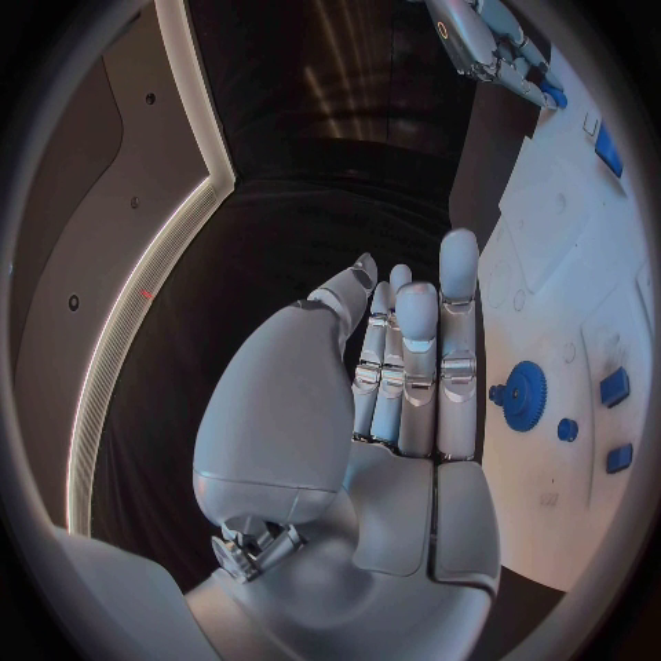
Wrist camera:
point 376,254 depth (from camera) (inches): 32.4
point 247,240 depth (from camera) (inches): 37.4
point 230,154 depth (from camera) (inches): 41.4
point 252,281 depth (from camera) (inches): 32.8
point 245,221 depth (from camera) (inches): 40.2
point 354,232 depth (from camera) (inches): 34.8
